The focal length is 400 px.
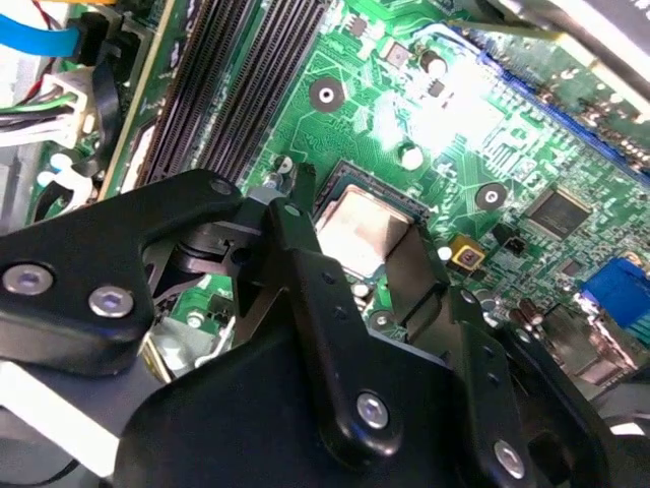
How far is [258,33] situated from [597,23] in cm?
9.3

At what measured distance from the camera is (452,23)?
0.367ft

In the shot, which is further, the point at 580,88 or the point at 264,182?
the point at 264,182

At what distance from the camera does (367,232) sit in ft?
0.518

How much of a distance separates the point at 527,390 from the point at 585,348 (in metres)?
0.079

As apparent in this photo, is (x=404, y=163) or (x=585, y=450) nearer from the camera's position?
(x=585, y=450)

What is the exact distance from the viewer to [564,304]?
0.187 meters

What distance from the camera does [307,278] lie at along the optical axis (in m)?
0.084

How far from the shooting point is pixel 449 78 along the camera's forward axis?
5.27 inches

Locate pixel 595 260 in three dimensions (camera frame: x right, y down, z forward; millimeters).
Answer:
(119, 8, 174)

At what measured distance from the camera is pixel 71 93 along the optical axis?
113 mm

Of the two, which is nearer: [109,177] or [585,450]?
[585,450]

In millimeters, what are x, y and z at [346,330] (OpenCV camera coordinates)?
(4, 17, 77)

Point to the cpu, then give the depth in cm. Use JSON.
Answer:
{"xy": [361, 229], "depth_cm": 15.7}

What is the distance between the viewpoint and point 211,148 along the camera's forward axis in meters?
0.143

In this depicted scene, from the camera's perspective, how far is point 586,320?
18.1 cm

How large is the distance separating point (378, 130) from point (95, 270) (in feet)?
0.344
